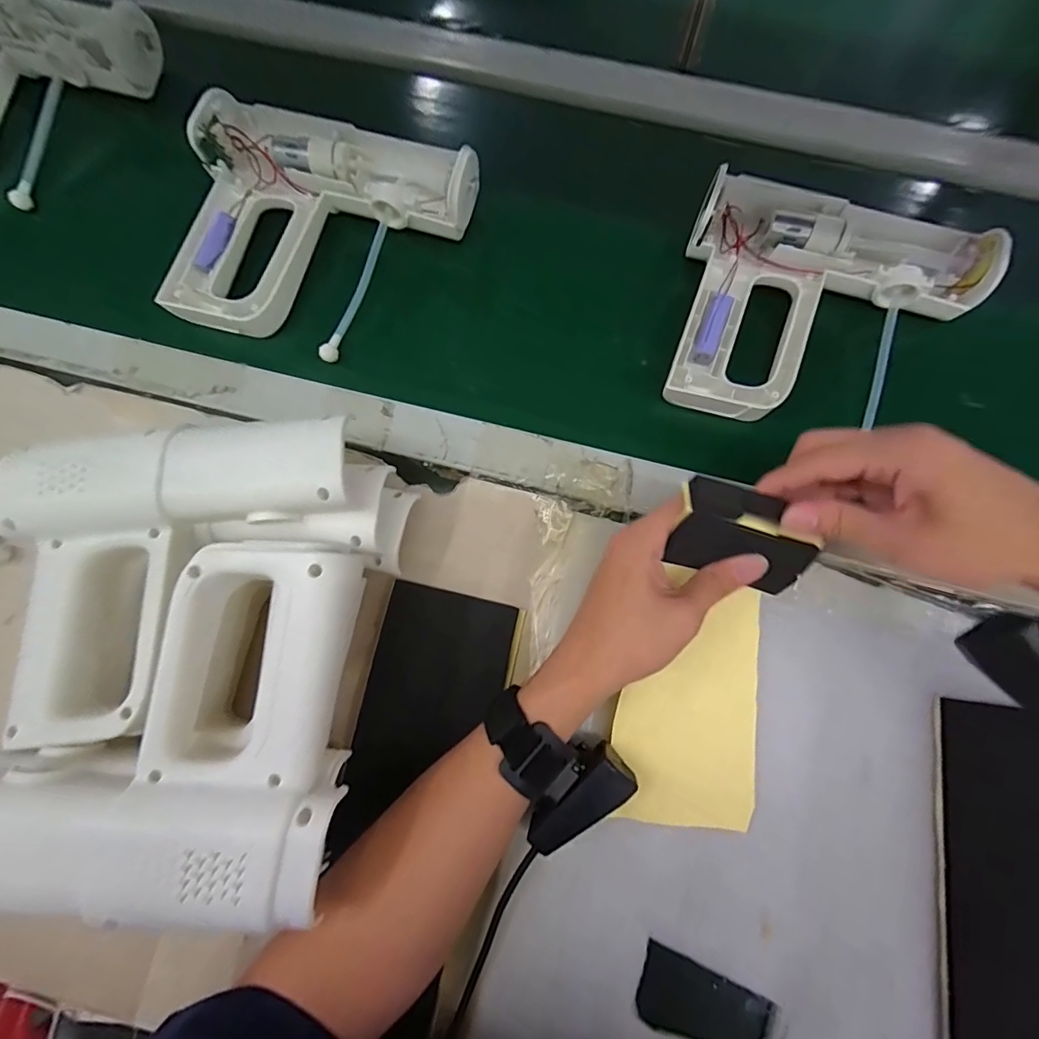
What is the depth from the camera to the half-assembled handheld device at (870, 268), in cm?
36.5
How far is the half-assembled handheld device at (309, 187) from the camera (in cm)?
38.2
